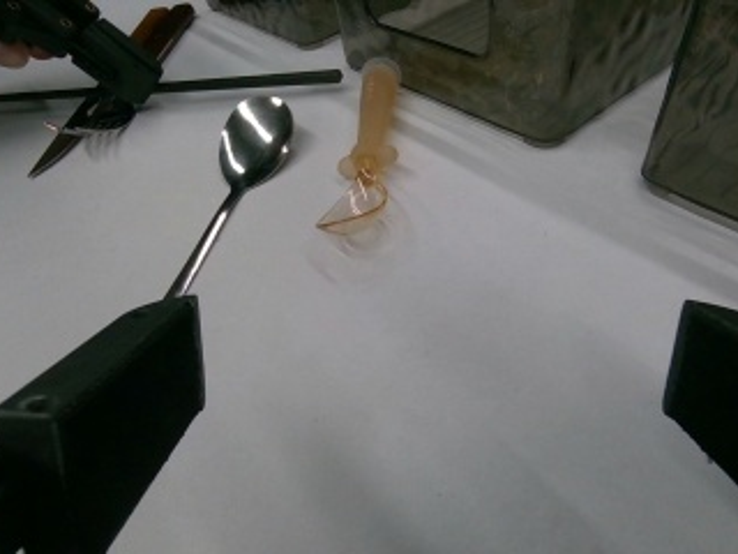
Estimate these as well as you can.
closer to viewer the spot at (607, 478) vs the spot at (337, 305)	The spot at (607, 478)
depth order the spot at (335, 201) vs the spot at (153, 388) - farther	The spot at (335, 201)
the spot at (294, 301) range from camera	0.180 metres
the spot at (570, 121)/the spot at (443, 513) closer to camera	The spot at (443, 513)
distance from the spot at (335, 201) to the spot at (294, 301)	0.054 metres
